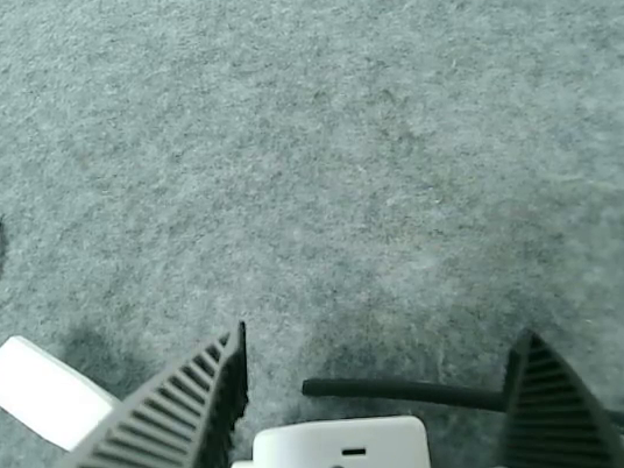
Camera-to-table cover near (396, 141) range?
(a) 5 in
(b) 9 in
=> b
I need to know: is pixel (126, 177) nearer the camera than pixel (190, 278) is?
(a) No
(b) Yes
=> a
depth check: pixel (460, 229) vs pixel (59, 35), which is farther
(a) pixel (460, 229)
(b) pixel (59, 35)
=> b
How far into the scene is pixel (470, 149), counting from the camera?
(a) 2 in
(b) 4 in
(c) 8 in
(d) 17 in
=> c
